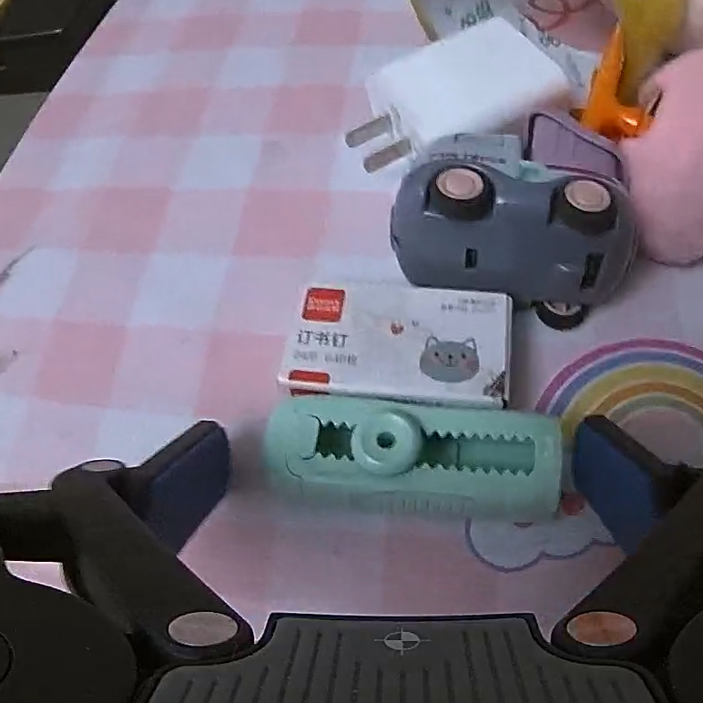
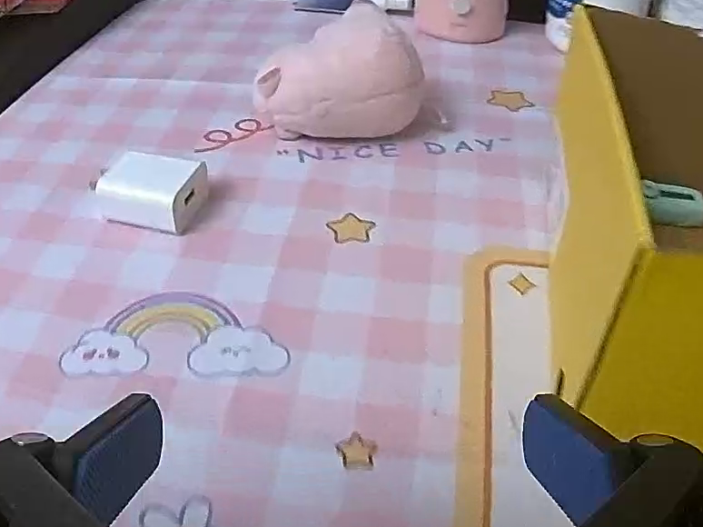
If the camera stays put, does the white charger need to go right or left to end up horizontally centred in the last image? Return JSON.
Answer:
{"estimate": "right"}
